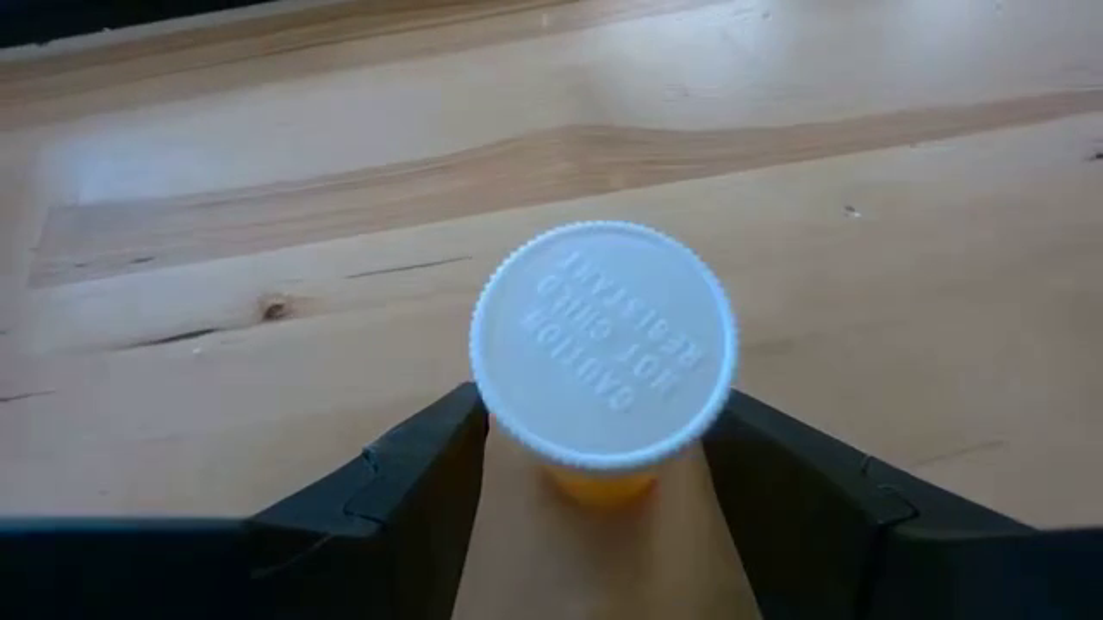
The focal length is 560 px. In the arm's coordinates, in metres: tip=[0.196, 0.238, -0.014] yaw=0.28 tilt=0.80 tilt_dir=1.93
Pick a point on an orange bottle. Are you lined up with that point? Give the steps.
Orange bottle: pixel (604, 352)
Where the gripper would land, going straight down: (606, 412)
Gap right in the picture ≈ 0.000 m
Gap up in the picture ≈ -0.010 m (as if seen from straight overhead; perspective puts the point's pixel above the landing spot)
Picture right, in the arm's axes = (cos(yaw), sin(yaw)) = (cos(0.28), sin(0.28)) = (0.961, 0.276)
Picture up, in the arm's axes = (-sin(yaw), cos(yaw)) = (-0.276, 0.961)
Move = gap right * picture right + gap up * picture up = 0.000 * (0.961, 0.276) + (-0.010) * (-0.276, 0.961) = (0.003, -0.010) m
New position = tip + move = (0.196, 0.238) + (0.003, -0.010) = (0.199, 0.228) m
Length of the move = sqrt(0.003^2 + (-0.010)^2) = 0.010 m
Lined up (within 0.02 m)? 0.010 < 0.02, so yes
